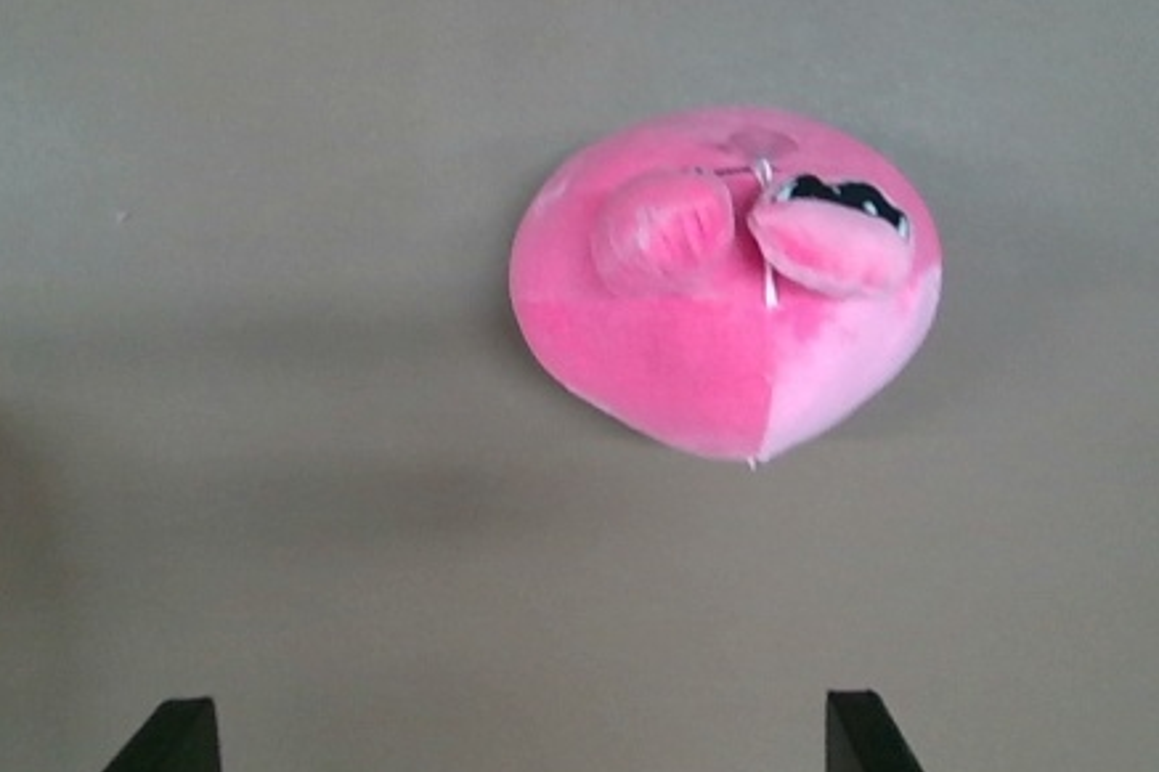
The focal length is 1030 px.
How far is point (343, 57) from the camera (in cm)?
52.0
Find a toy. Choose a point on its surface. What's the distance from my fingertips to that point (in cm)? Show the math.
Where the fingertips would meet: at (524, 712), depth ≈ 16.4 cm
Toy: at (725, 269), depth ≈ 37.6 cm
Ahead = object depth − fingertip depth = 37.6 − 16.4 = 21.2 cm
Right of the fingertips ≈ 5.9 cm
Down from the fingertips ≈ -8.5 cm
Total distance = √(ahead² + right² + down²) = √(21.2² + 5.9² + (-8.5)²) = 23.6 cm
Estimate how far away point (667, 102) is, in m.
0.518
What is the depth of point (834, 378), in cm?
40.0
